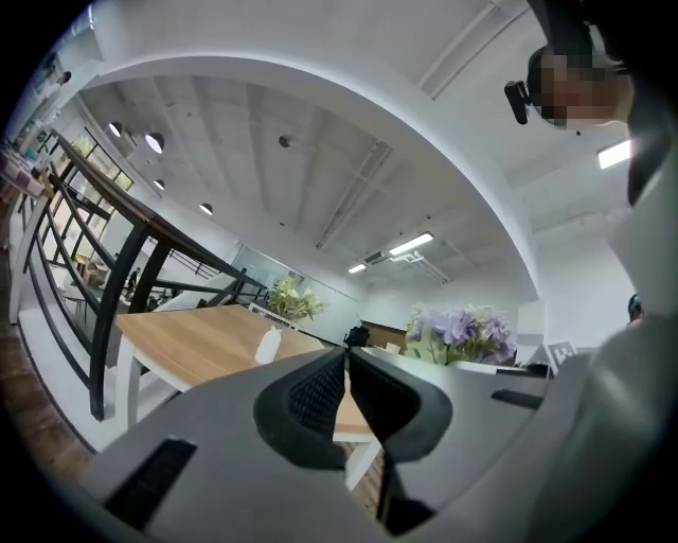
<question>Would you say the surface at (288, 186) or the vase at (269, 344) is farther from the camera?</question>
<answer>The surface at (288, 186) is more distant.</answer>
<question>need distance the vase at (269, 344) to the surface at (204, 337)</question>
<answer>Around 0.21 m.</answer>
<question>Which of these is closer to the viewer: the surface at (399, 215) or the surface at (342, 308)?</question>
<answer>It's the surface at (399, 215).</answer>
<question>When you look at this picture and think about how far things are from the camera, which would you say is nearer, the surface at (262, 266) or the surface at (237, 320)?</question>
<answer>The surface at (237, 320), it seems.</answer>
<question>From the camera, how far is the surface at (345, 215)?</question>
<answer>Its depth is about 3.52 m.</answer>
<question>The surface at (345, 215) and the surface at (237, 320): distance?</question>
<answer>~3.22 m</answer>
